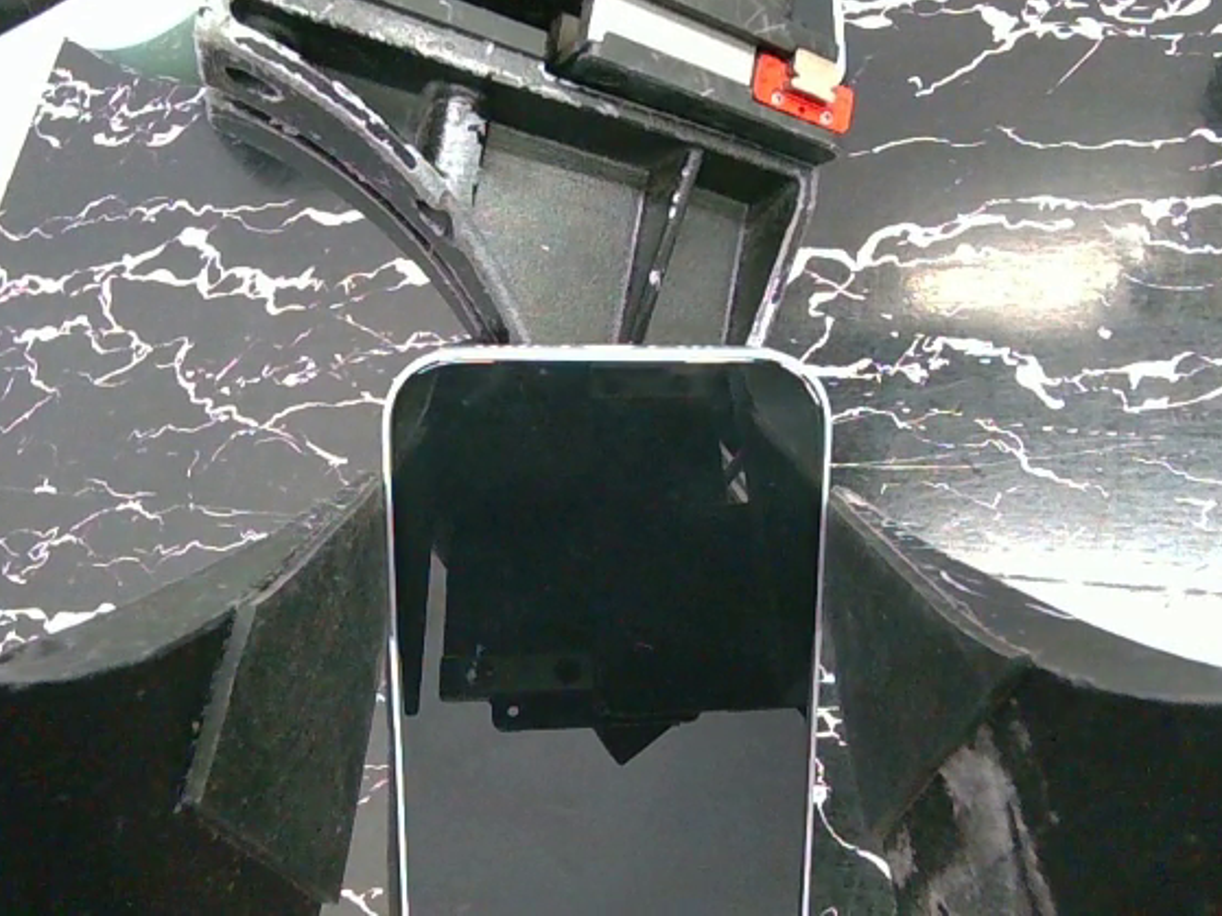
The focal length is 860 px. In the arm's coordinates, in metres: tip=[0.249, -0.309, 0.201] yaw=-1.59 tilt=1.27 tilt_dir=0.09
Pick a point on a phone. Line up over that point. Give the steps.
Phone: pixel (606, 510)
Going straight down, the gripper lands at: (615, 509)
Error right in the picture ≈ 0.002 m
Error up in the picture ≈ -0.003 m
Picture right, in the arm's axes = (cos(yaw), sin(yaw)) = (cos(-1.59), sin(-1.59)) = (-0.019, -1.000)
Picture up, in the arm's axes = (-sin(yaw), cos(yaw)) = (1.000, -0.019)
Move = error right × picture right + error up × picture up = 0.002 × (-0.019, -1.000) + (-0.003) × (1.000, -0.019) = (-0.003, -0.002) m
Target = tip + move = (0.249, -0.309) + (-0.003, -0.002) = (0.246, -0.311) m
Distance to move = √((-0.003)² + (-0.002)²) = 0.004 m
Lined up to begin with (within 0.02 m)? 0.004 < 0.02, so yes
